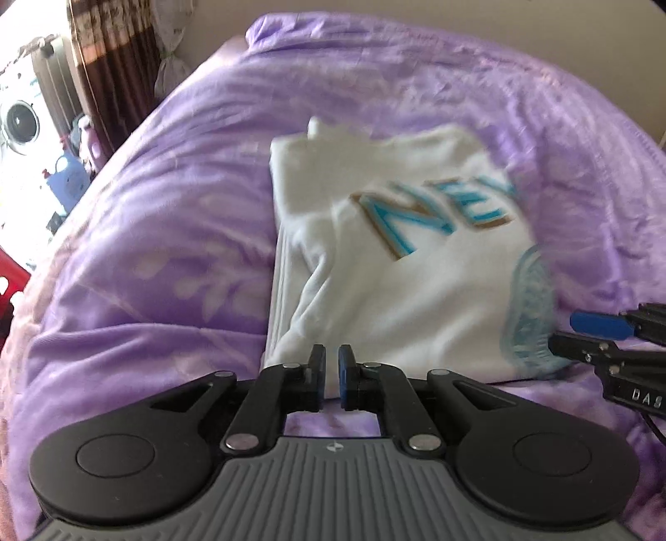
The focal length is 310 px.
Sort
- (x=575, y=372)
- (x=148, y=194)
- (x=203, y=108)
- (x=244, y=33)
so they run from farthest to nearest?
(x=244, y=33) > (x=203, y=108) > (x=148, y=194) > (x=575, y=372)

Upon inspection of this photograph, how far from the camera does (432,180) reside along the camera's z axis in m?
0.298

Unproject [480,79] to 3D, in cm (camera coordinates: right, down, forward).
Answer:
(35.5, -48.1, 57.7)

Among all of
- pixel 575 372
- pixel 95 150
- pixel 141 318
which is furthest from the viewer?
pixel 95 150

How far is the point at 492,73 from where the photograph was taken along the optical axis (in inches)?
25.26

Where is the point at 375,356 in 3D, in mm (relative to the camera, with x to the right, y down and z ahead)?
(23, 43, 167)

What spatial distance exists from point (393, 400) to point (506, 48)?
4.527ft

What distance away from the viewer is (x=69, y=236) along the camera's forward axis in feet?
1.085

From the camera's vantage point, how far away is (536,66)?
0.762 meters

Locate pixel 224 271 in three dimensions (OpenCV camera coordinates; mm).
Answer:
(-76, -5, 204)

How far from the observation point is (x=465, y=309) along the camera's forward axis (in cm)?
18.4

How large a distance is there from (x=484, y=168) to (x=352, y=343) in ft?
0.866

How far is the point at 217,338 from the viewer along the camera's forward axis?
0.555 ft

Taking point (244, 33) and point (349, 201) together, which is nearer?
point (349, 201)

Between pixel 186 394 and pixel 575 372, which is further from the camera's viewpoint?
pixel 575 372

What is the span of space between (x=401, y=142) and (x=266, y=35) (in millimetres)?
592

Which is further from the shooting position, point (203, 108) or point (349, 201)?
point (203, 108)

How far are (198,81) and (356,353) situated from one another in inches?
18.58

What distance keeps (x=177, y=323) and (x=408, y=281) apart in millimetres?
150

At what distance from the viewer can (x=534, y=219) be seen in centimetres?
31.7

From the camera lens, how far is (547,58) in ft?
4.171

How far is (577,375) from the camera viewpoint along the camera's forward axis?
0.635 ft

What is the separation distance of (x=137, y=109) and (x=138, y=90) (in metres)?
0.101
